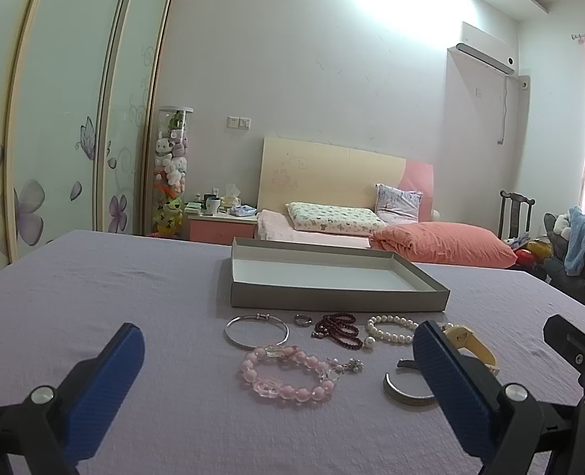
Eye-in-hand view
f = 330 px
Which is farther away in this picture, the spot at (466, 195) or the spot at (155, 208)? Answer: the spot at (466, 195)
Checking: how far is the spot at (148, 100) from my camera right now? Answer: about 2.08 m
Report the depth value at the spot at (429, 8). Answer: about 2.29 m
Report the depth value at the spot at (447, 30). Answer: about 2.37 m
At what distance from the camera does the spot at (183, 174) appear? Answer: about 2.19 m
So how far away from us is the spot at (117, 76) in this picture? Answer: about 1.41 m
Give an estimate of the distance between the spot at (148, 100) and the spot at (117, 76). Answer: about 0.69 m
